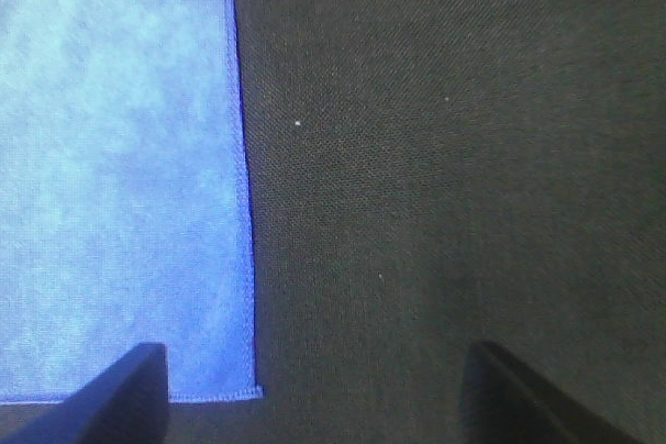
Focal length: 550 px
Question: To center the gripper on the blue towel @ (108, 221), go left or right?
[a] right
[b] left
Answer: b

Question: Along the gripper's pointing direction, would the blue towel @ (108, 221) lie beyond a 9.2 cm advance?
[a] Yes
[b] No
Answer: a

